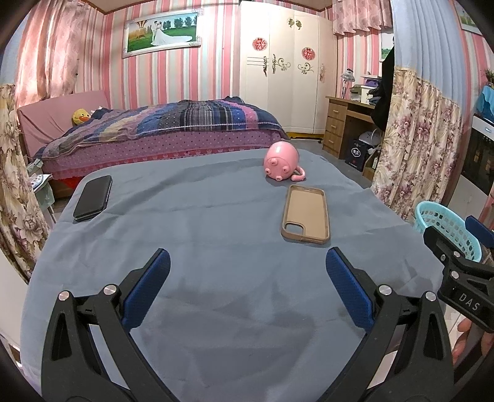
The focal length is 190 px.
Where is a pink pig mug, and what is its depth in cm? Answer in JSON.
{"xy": [282, 160], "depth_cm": 40.0}
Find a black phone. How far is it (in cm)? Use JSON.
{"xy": [92, 198], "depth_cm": 31.1}
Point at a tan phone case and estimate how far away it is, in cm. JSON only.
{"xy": [305, 217], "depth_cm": 31.0}
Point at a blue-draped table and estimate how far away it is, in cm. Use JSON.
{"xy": [215, 247], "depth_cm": 25.2}
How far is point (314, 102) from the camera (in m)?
2.565
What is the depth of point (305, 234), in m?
0.275
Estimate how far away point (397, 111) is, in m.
0.654
